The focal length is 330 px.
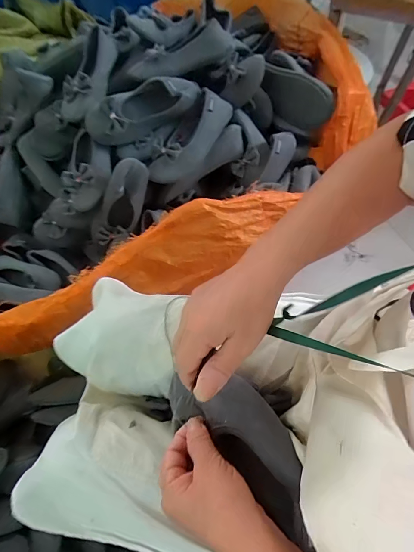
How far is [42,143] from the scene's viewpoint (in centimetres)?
82.7

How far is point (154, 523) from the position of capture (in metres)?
0.335

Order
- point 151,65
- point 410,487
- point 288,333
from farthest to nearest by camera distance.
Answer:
1. point 151,65
2. point 288,333
3. point 410,487

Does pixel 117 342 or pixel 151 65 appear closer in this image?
pixel 117 342

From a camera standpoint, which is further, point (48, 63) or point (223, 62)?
point (48, 63)

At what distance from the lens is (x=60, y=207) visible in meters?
0.783

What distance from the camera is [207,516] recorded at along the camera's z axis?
265mm

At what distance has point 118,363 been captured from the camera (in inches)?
15.50

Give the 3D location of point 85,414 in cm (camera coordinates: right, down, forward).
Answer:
(-14.7, 16.8, 40.3)

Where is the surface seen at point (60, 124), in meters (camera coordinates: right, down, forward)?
(-0.348, -0.359, 0.786)

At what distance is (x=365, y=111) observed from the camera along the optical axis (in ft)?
2.488

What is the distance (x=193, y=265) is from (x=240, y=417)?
0.375 meters

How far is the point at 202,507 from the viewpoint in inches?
10.55

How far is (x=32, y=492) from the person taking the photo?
14.54 inches

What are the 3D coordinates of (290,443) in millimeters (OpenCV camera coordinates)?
(84, 169, 333)

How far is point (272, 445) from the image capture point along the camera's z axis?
32.8 centimetres

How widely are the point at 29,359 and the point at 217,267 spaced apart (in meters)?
0.532

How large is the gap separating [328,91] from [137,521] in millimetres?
865

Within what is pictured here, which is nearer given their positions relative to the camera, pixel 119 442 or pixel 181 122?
pixel 119 442

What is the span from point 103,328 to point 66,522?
8.36 inches

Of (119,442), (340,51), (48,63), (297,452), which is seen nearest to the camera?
(297,452)

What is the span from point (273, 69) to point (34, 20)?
3.452ft

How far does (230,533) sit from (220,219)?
18.58 inches
